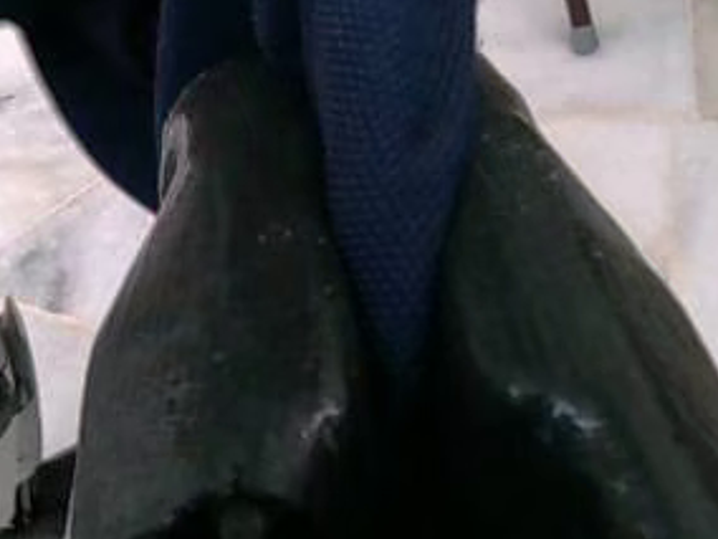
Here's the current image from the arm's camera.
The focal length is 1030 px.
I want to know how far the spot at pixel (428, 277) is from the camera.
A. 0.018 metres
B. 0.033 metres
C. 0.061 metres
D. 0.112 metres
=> C
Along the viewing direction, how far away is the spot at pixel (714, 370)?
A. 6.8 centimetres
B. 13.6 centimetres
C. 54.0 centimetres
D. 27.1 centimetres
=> A
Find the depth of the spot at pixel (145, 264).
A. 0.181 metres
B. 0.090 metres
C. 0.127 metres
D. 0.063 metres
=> D
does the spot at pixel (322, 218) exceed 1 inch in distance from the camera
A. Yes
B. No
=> A
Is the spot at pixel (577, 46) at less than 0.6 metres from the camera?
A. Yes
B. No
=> B
